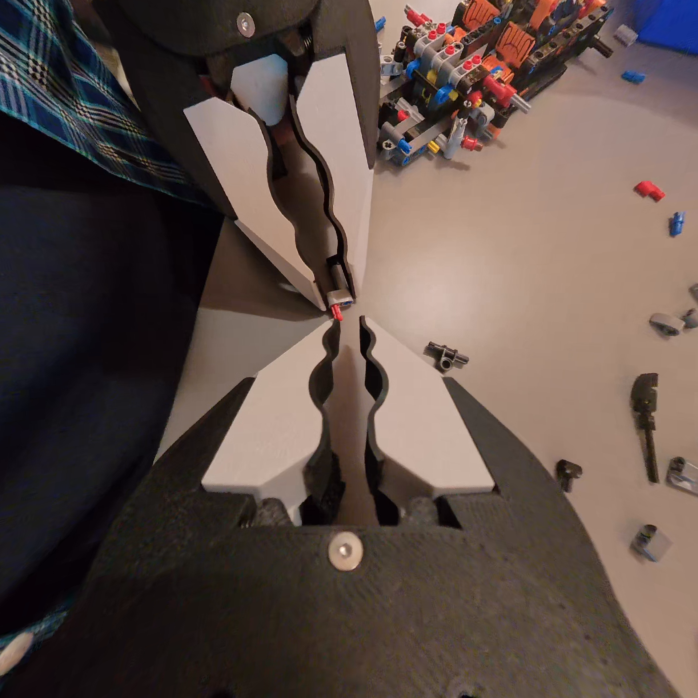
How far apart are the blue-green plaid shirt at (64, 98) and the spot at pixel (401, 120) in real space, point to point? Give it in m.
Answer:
Approximately 0.185 meters
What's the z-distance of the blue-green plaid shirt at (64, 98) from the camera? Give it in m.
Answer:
Approximately 0.117 meters
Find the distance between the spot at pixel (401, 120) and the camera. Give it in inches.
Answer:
Approximately 8.1 inches
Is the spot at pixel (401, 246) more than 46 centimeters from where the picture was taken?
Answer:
No
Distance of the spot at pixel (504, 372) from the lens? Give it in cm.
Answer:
Approximately 17.0 centimeters
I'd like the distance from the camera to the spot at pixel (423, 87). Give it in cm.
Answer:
Approximately 19.9 centimeters
